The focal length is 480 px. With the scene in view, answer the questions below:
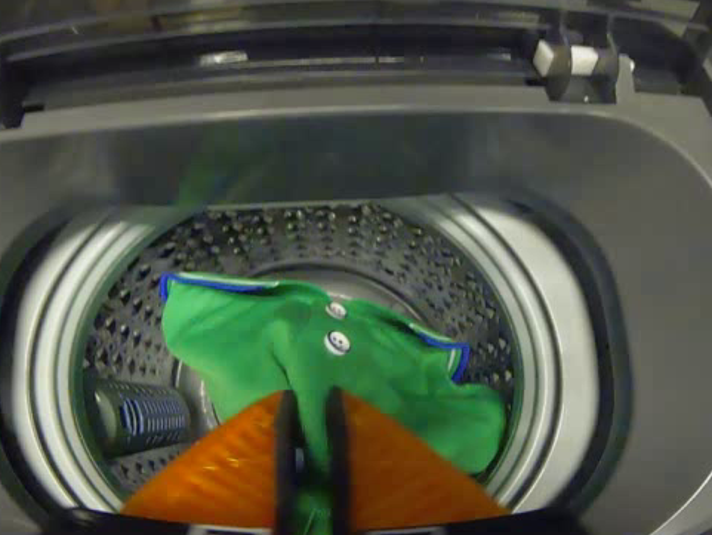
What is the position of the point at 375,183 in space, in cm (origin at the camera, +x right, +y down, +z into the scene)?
(0.8, -3.6, 18.2)

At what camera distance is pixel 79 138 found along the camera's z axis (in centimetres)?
13.6

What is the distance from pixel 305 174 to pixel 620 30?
0.135 meters

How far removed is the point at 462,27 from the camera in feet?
0.463

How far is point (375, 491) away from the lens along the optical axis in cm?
9.7

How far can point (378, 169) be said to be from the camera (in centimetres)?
17.1

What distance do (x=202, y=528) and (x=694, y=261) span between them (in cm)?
17.3

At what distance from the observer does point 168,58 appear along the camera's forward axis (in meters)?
0.142

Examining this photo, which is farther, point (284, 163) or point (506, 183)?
point (506, 183)

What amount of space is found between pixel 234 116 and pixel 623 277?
0.539ft

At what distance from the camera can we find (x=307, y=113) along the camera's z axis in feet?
0.451

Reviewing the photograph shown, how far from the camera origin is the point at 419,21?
5.43 inches

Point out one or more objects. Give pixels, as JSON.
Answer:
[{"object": "washing machine drum", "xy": [398, 248]}]

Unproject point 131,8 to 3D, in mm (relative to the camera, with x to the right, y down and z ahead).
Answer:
(-69, -90, 117)

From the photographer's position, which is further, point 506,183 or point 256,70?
point 506,183

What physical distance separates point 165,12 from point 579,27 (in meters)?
0.142

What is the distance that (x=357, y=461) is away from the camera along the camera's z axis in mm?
110

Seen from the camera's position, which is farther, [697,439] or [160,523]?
[697,439]
